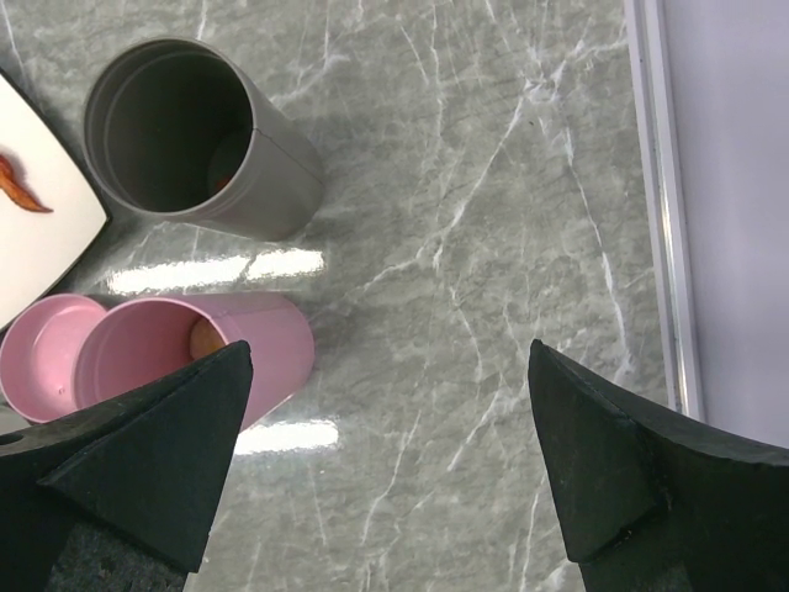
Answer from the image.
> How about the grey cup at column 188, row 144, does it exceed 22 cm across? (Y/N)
N
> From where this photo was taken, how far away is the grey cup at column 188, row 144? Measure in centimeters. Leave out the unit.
37.6
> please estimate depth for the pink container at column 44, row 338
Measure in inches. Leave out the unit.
17.4
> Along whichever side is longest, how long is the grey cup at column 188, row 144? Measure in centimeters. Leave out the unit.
16.4
